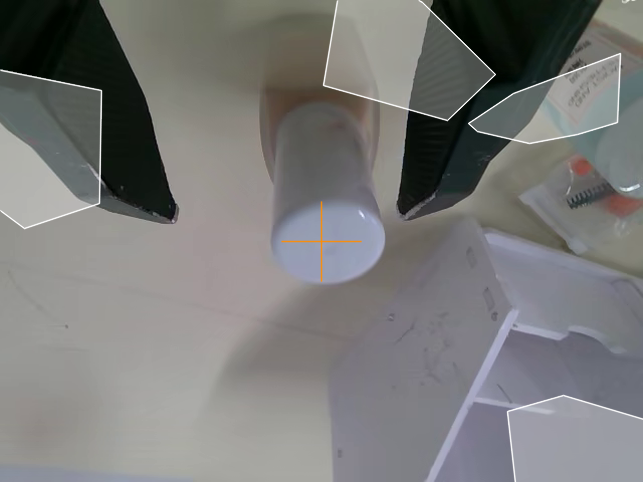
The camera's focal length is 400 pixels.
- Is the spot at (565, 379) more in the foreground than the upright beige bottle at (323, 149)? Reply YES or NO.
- NO
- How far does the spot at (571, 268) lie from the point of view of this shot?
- around 22.9 centimetres
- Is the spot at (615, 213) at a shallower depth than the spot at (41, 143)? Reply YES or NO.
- NO
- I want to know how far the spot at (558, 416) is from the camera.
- around 25.0 centimetres
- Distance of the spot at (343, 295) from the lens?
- around 26.3 centimetres
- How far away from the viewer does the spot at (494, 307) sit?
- around 17.7 centimetres
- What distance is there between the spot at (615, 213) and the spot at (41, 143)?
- around 25.6 centimetres
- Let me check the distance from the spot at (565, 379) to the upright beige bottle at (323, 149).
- around 23.8 centimetres
